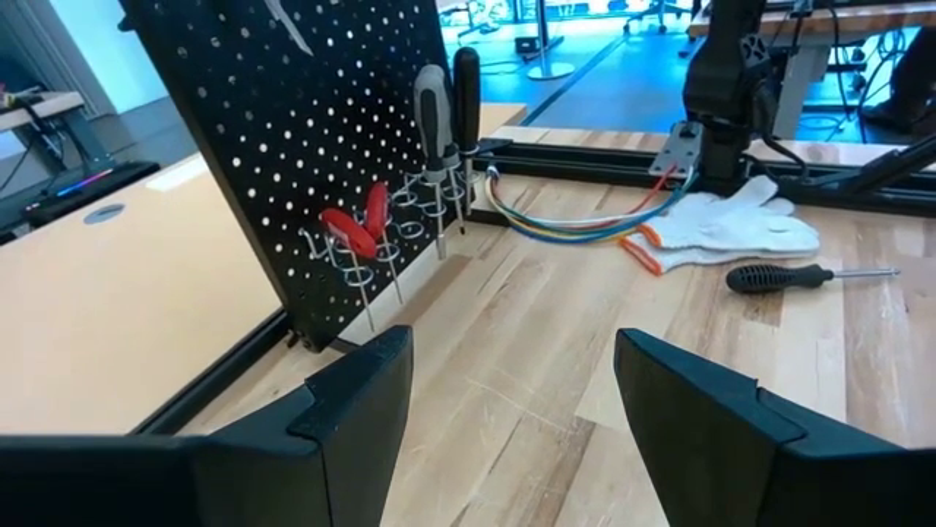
[request] Splitting the image with a vertical line between the slim red tool handle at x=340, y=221 and the black-handled screwdriver at x=755, y=278, is the slim red tool handle in the right or left part?
[reply] Left
[request] Moving the slim red tool handle only sideways to close the gap with the black-handled screwdriver at x=755, y=278, does it go left or right?
[reply] Right
[request] In top-left-origin pixel coordinates, would checking whether the y of the slim red tool handle is below the y of the black screwdriver at x=465, y=60 numerically return true?
[reply] No
